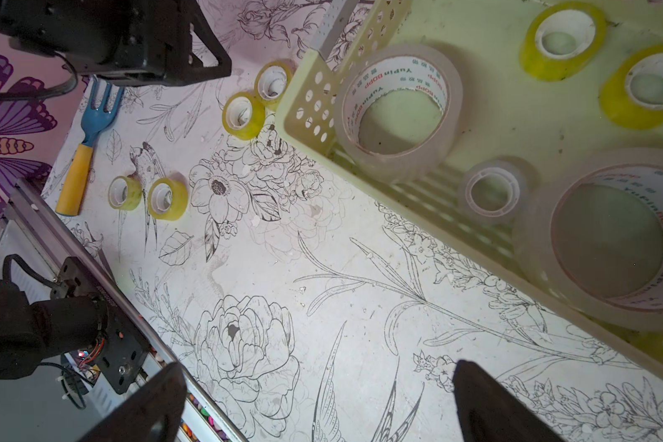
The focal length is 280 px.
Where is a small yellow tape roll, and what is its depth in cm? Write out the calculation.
Location: (573, 21)
Edges: (536, 17), (587, 62)
Size in the image = √((587 − 536)² + (62 − 17)²) = 68 px
Real size ≈ 4.8 cm
Distance = focal length × real size ÷ size in the image = 280 × 4.8 ÷ 68 = 19.8 cm
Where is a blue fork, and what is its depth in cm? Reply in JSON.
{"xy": [98, 119], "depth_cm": 41.8}
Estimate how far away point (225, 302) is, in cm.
31.5
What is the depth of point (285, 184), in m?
0.302
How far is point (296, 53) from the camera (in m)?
0.313
